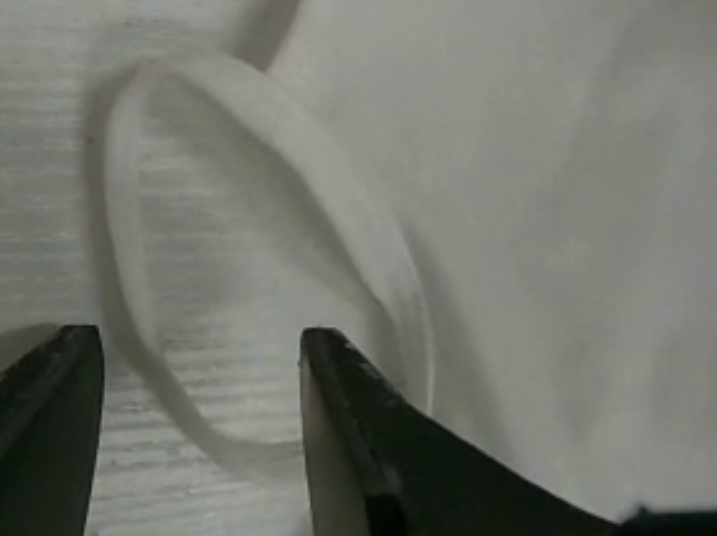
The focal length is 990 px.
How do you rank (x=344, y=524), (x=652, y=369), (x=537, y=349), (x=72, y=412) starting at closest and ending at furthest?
(x=344, y=524), (x=72, y=412), (x=537, y=349), (x=652, y=369)

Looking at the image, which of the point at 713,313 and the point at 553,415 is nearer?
the point at 553,415

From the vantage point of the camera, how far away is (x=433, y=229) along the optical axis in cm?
18.2

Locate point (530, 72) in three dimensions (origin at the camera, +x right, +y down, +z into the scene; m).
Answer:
(0.031, -0.036, 0.189)

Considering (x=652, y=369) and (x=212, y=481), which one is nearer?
(x=212, y=481)

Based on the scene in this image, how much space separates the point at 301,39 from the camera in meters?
0.158

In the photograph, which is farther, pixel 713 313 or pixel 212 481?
pixel 713 313

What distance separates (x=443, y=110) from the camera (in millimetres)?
179

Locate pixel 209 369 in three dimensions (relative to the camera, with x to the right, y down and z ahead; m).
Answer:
(-0.025, 0.017, 0.163)

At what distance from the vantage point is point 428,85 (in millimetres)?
175

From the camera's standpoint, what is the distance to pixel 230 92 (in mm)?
148

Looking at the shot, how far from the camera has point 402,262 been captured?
6.85 inches

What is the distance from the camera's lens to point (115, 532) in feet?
0.525

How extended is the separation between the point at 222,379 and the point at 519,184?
0.070 metres

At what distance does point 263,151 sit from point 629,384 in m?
0.102

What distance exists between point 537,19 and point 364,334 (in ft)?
0.217

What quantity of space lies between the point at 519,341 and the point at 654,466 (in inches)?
1.96

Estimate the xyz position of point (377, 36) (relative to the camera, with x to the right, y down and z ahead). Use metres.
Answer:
(0.003, -0.039, 0.167)

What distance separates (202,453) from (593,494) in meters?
0.086

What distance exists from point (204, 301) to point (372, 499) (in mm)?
83

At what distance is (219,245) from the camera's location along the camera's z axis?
15.9 centimetres

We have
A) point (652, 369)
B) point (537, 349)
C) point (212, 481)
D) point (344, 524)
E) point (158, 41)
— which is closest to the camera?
point (344, 524)

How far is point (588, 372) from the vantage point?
21.0 cm
